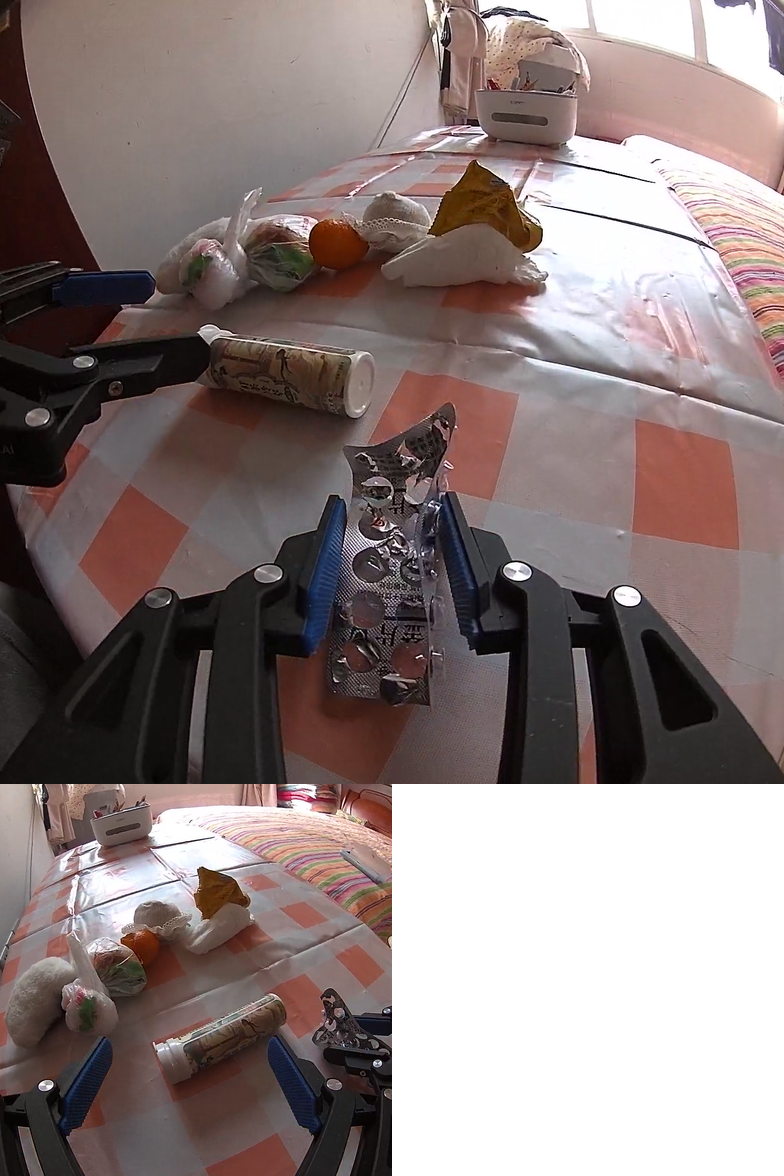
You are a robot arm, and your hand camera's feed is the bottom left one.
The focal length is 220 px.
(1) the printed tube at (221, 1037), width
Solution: 0.028 m
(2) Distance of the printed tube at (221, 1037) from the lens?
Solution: 0.150 m
